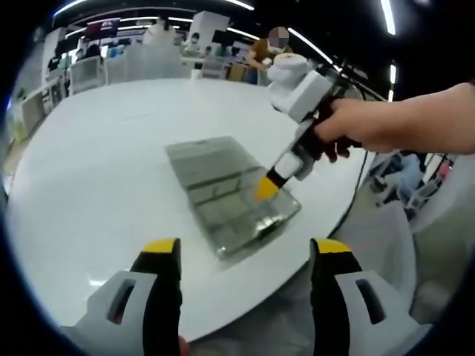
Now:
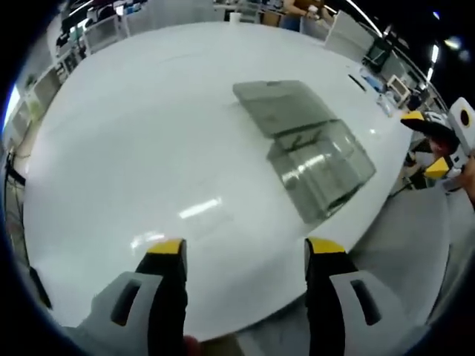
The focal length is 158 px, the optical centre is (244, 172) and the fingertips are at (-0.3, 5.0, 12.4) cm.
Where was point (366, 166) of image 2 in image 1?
[289, 205]
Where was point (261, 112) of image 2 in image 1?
[185, 168]
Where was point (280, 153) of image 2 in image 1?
[193, 204]
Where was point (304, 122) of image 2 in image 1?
[223, 173]
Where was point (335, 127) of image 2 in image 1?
[257, 174]
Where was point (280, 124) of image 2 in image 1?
[197, 178]
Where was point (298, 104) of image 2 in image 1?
[222, 157]
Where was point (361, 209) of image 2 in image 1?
[282, 248]
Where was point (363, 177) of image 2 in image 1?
[284, 216]
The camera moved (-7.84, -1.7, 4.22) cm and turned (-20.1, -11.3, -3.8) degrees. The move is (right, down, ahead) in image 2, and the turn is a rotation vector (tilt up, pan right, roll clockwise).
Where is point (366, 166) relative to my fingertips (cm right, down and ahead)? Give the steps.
In image 1: (289, 205)
Lens distortion: too large to triangulate
Depth ~ 21.3 cm
Right of the camera ~ 21.0 cm
Down from the camera ~ -1.0 cm
From the fingertips = (right, down, depth) - fingertips = (21.0, -1.0, 21.3) - (-0.3, 5.0, 12.4) = (21.3, -6.0, 8.9) cm
Is that point where the fingertips would close? no
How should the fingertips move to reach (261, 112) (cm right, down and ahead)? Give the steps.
In image 1: (185, 168)
Lens distortion: too large to triangulate
Depth ~ 21.8 cm
Right of the camera ~ 2.5 cm
Down from the camera ~ -8.7 cm
From the fingertips = (right, down, depth) - fingertips = (2.5, -8.7, 21.8) - (-0.3, 5.0, 12.4) = (2.8, -13.7, 9.4) cm
Is that point where the fingertips would close? no
